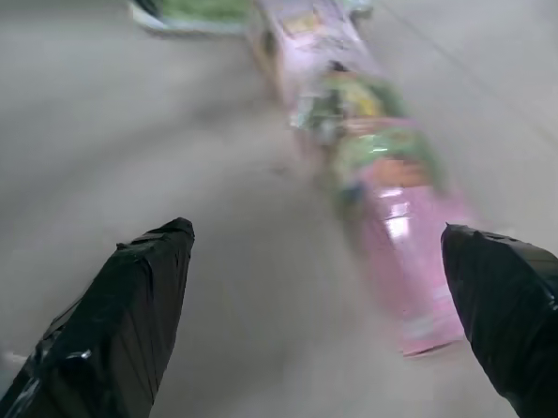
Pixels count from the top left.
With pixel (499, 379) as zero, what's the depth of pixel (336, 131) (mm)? 131
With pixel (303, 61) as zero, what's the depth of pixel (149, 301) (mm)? -164
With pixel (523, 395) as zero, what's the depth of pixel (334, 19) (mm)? 187
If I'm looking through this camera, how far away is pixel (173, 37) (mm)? 300
